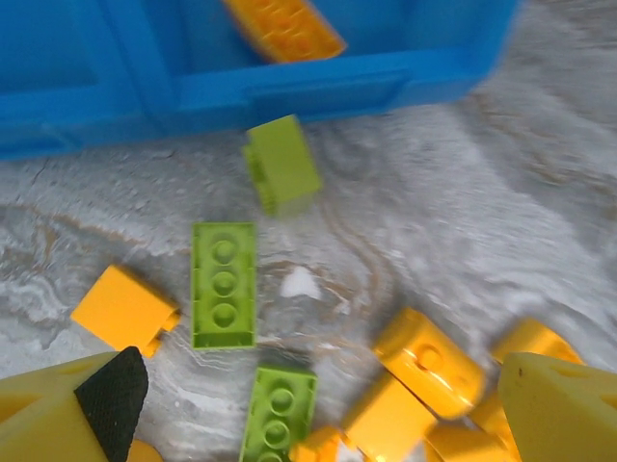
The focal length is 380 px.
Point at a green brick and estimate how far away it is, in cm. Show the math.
Location: (224, 245)
Edge pixels: (222, 348), (224, 224)
Apparent size = √((224 − 222)² + (348 − 224)²) = 124 px
Actual size ≈ 6.4 cm
Distance from the camera = focal length × actual size / apparent size = 380 × 6.4 / 124 = 19.6 cm
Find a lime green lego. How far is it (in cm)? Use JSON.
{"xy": [277, 153], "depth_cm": 14.9}
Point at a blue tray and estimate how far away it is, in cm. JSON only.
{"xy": [97, 72], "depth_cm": 13.6}
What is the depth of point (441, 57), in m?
0.166
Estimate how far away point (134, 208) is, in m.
0.202
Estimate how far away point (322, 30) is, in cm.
19.4
